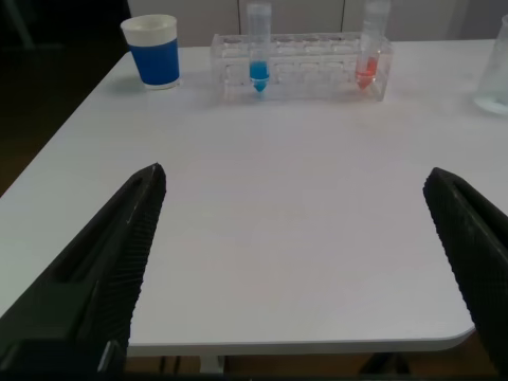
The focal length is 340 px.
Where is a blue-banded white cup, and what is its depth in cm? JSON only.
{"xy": [149, 30], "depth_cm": 46.1}
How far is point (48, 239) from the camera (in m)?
0.30
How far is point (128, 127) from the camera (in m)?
0.44
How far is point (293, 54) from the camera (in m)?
0.45
